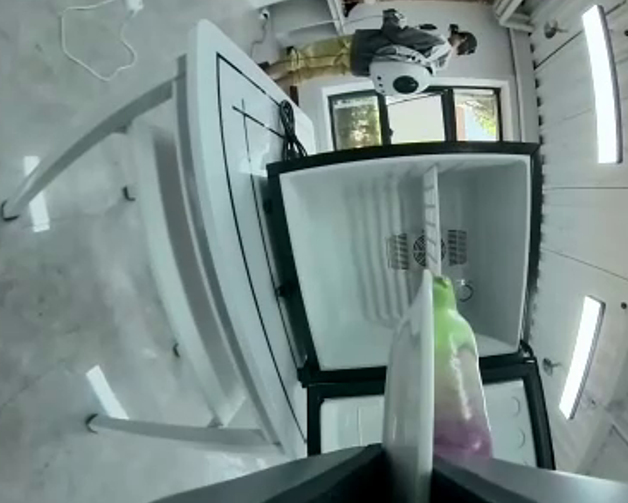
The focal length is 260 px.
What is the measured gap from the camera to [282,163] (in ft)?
1.53

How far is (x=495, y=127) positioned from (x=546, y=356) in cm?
314.3

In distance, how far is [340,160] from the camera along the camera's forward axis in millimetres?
443

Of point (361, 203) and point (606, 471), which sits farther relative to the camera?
point (606, 471)

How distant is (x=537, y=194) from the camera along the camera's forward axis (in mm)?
354

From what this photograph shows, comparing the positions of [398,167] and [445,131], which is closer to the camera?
[398,167]

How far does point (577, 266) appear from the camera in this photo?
70.51 inches

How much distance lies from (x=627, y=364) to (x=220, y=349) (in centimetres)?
255.3

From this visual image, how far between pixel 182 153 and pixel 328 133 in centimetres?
322.9

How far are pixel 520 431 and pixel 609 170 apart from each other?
8.354 feet

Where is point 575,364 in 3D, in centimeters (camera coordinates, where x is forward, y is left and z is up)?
(131.4, -216.8, -85.6)

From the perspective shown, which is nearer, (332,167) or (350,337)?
(332,167)

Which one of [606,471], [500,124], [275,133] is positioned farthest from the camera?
[500,124]

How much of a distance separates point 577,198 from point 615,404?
203.9 cm

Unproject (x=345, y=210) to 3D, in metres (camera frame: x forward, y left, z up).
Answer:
(0.657, -0.076, 0.103)

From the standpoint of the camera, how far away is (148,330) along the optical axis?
105.6 cm

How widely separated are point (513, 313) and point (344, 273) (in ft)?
1.39

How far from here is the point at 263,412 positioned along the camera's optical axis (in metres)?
0.43

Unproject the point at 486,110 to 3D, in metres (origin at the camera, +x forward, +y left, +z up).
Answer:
(2.866, -2.082, 1.998)

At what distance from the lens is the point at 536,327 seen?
2.56 m

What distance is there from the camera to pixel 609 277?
131.3 centimetres

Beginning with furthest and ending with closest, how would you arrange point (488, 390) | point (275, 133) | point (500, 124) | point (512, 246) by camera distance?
point (500, 124) > point (275, 133) > point (512, 246) > point (488, 390)

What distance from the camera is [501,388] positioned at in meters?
0.34
